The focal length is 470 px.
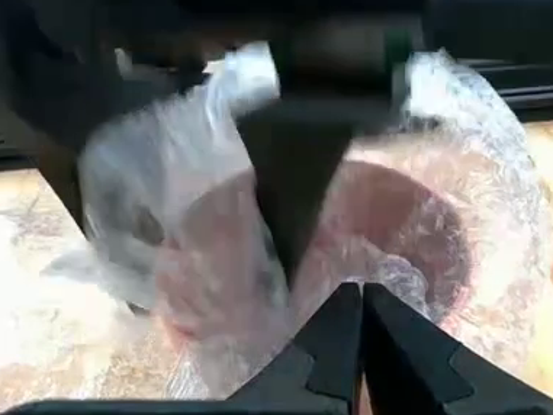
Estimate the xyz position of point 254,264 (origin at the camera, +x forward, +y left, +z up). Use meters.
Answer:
(0.130, 0.006, -0.016)

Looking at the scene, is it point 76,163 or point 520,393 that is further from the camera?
point 76,163

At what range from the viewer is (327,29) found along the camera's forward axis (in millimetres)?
93

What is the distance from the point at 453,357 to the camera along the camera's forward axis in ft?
0.220

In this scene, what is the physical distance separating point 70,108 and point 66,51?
1.5cm

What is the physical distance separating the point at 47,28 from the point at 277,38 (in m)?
0.057

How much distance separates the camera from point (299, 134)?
0.362 ft

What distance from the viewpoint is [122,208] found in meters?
0.137

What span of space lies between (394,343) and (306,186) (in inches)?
2.10

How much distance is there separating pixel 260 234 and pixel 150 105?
50mm

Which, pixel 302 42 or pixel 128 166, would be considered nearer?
pixel 302 42

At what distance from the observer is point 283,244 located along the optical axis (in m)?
0.130

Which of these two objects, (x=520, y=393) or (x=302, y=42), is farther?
(x=302, y=42)

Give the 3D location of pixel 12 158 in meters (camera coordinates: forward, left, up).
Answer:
(0.383, 0.202, 0.037)

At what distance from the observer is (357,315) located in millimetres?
86

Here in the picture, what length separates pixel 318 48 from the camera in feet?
0.315

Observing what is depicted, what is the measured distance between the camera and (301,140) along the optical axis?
11.1 cm

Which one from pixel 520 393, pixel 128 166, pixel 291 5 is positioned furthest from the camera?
pixel 128 166

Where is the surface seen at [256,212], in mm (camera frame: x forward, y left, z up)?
(127, 5, -1)

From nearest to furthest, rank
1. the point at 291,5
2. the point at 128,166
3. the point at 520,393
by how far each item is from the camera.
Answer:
the point at 520,393
the point at 291,5
the point at 128,166

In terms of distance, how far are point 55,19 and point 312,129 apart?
0.065m

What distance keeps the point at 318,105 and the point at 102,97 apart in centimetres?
6.2

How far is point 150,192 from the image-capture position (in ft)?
0.437
